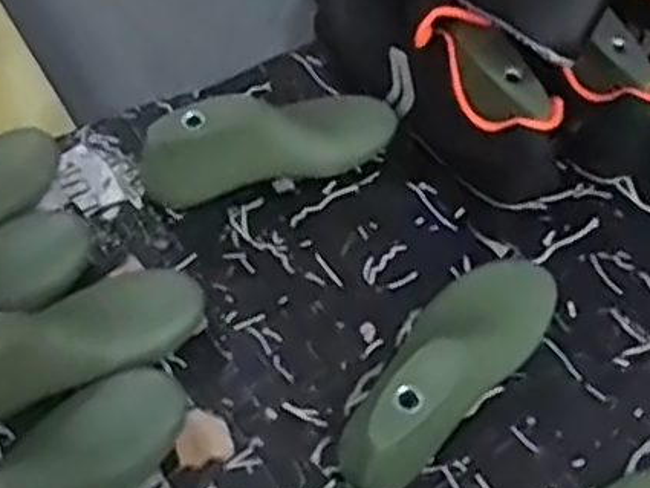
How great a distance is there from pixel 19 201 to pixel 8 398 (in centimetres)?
15.7

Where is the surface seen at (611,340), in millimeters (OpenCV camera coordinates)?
(194, 66, 627)

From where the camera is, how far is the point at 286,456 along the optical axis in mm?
565

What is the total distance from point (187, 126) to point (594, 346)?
1.030ft

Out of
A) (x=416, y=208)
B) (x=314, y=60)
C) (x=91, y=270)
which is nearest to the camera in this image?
(x=91, y=270)

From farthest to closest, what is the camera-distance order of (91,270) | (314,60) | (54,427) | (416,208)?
(314,60) > (416,208) > (91,270) > (54,427)

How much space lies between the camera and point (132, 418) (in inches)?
21.56

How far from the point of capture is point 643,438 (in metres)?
0.588

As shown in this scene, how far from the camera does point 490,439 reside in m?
0.576

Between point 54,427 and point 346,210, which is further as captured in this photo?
point 346,210

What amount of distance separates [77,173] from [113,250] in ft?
0.243

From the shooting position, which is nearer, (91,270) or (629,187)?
(91,270)

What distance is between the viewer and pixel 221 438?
568mm

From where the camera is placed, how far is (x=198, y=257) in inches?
25.37

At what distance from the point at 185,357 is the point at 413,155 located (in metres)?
0.241

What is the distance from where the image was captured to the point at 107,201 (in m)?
0.671

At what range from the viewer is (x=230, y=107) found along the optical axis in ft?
2.079

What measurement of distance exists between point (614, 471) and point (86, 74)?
1.264 meters

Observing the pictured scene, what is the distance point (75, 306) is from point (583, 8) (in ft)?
1.249

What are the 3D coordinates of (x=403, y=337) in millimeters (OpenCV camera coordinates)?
(52, 63, 620)

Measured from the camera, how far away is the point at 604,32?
2.182 feet

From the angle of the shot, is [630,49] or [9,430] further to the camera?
[630,49]

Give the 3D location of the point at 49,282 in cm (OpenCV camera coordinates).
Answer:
(-18.2, 2.5, 60.0)
